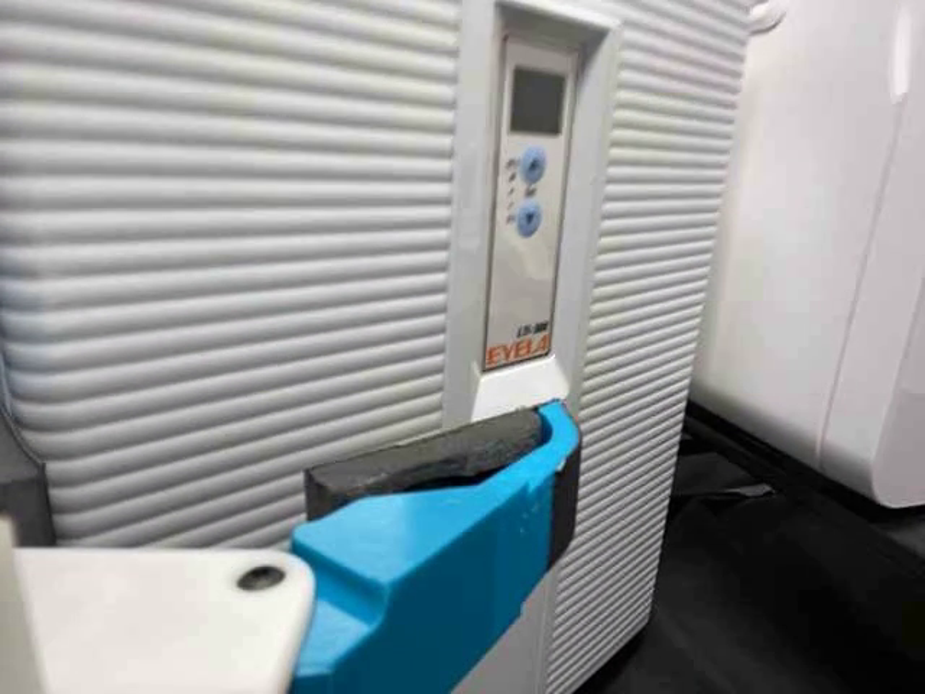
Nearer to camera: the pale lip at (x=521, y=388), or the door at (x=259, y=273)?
The door
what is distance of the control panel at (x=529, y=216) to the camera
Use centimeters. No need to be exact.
Roughly 24cm
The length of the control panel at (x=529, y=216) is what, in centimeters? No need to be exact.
Roughly 11cm
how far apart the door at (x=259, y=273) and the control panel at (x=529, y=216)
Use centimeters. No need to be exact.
Roughly 11cm
